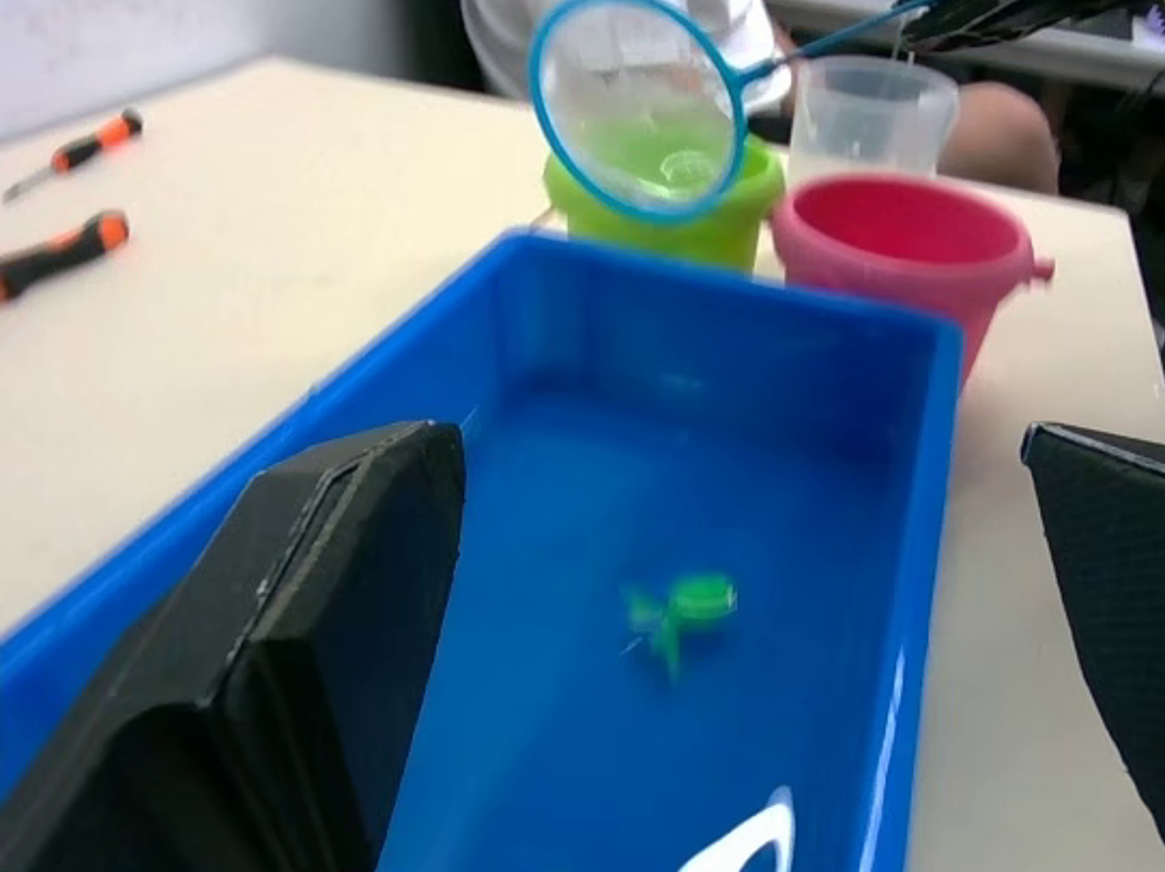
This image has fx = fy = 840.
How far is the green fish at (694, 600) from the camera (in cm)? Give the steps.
Actual size ≈ 3.3 cm
Edges: (648, 638), (724, 576)
Apparent size = √((724 - 648)² + (638 - 576)²) = 98 px
Depth = focal length × actual size / apparent size = 840 × 3.3 / 98 = 28.3 cm
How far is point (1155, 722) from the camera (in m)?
0.074
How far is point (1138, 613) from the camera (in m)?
0.077
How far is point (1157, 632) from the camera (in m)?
0.074
